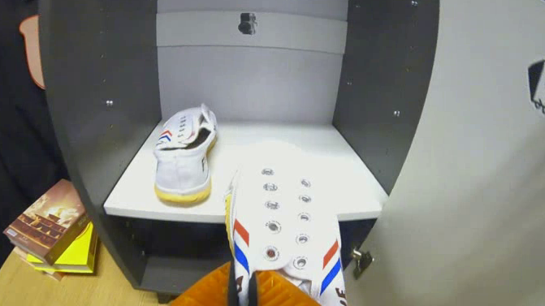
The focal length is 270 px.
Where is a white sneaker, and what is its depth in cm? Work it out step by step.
Pixel: (183, 142)
Edge pixels: (154, 149), (207, 155)
Size in pixels = √((207 - 154)² + (155 - 149)²) = 53 px
Physical size ≈ 6.7 cm
Distance = focal length · physical size / size in pixels = 270 · 6.7 / 53 = 34.1 cm
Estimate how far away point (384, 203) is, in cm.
31.2
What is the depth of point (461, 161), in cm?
17.4
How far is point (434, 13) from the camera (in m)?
0.183
